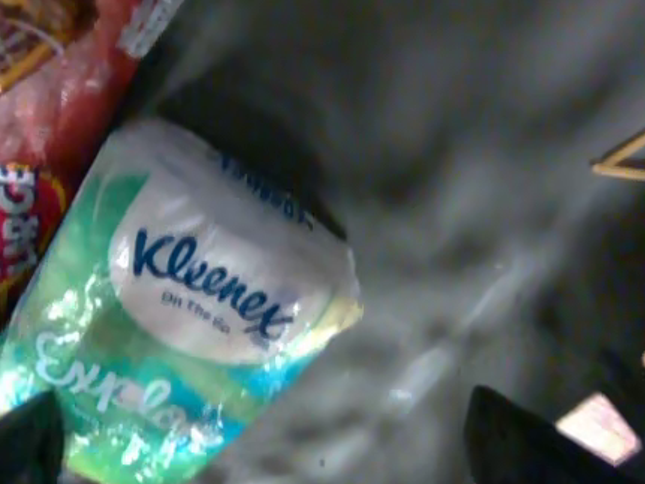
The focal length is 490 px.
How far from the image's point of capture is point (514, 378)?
13.3cm

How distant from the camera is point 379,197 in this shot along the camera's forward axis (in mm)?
107

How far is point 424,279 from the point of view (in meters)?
0.117

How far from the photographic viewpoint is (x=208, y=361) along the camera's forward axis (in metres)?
0.085

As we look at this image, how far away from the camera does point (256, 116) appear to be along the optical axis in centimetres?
9.7

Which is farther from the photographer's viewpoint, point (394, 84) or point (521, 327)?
point (521, 327)

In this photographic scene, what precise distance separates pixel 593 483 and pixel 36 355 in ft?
0.300

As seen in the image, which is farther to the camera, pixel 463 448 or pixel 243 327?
pixel 463 448

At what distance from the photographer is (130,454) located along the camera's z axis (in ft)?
0.310

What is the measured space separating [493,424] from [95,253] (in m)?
0.074

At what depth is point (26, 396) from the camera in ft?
0.292

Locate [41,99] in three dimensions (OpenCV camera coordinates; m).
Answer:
(-0.050, -0.025, 0.081)

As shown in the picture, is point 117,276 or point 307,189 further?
point 307,189

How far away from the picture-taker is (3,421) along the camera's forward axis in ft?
0.240

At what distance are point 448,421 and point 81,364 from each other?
0.323 feet

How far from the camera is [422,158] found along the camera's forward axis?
103 mm

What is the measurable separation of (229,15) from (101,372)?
7.0 cm

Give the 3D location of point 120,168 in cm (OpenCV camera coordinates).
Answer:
(-3.4, -1.2, 7.8)

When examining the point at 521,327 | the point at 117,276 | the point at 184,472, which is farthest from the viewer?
the point at 521,327

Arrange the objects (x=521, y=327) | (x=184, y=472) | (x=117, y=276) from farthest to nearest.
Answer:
1. (x=521, y=327)
2. (x=184, y=472)
3. (x=117, y=276)

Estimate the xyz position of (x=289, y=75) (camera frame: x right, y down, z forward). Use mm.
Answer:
(-7, -32, 94)
